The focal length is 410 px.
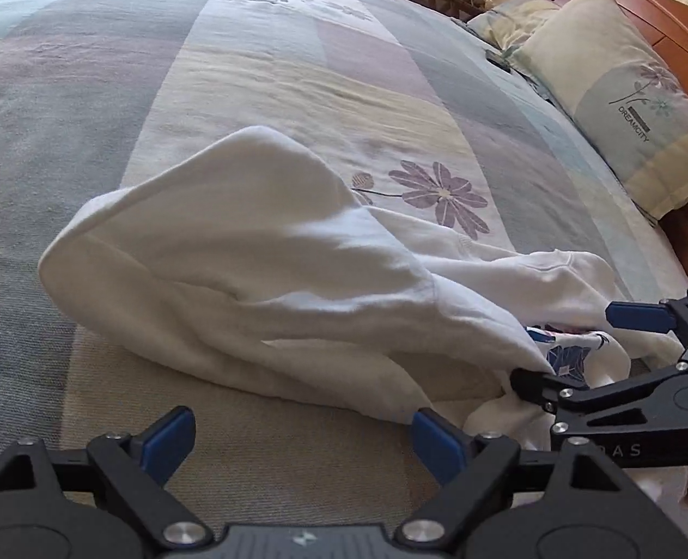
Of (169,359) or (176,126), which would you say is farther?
(176,126)

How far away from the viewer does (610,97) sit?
0.749m

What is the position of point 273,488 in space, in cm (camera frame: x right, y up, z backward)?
(-3.1, -9.5, -16.6)

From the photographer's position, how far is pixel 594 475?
0.074 meters

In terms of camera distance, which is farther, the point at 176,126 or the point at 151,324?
the point at 176,126

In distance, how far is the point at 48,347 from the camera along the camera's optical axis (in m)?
0.157

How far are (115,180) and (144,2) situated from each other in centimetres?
42.7

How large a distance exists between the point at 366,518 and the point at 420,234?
199 millimetres

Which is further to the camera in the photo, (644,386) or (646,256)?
(646,256)

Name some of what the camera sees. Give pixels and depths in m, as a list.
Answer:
- white hooded sweatshirt (227,277): 0.153 m
- bed (36,168): 0.210 m

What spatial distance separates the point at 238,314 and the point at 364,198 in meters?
0.192

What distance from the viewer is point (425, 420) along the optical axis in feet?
0.405

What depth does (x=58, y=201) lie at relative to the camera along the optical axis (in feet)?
0.670

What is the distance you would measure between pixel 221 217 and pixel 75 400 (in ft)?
0.355

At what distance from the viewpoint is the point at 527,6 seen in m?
1.162

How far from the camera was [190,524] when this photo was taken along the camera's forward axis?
0.056m

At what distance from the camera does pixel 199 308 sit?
0.155m

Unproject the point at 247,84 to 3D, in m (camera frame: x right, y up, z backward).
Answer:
(-0.090, 0.194, -0.360)
